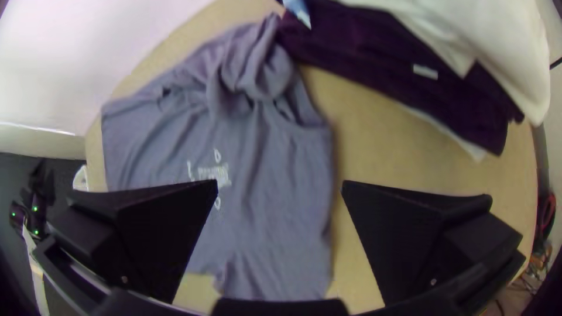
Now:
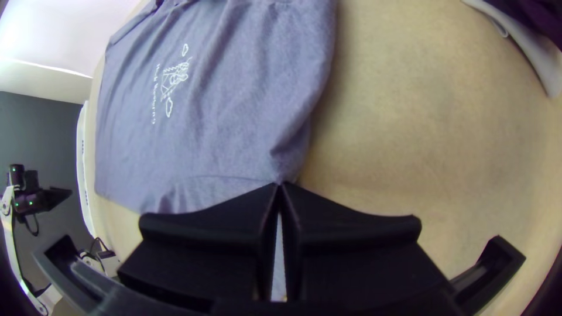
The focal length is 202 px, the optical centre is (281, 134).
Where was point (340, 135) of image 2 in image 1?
[342, 215]
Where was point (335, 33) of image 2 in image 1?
[335, 160]
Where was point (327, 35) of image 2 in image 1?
[332, 164]
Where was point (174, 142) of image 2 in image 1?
[229, 225]
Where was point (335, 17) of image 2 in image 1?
[334, 147]
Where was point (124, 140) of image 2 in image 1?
hidden
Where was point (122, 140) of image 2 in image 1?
hidden
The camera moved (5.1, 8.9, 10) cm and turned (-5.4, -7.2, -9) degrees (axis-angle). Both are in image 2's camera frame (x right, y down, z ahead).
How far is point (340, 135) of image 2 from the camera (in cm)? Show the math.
In image 1: (342, 215)
Lens distortion: too large to triangulate
Depth by eye ~ 12.0 cm
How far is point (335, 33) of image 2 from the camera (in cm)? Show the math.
In image 1: (335, 160)
Lens distortion: too large to triangulate
Depth by eye ~ 12.1 cm
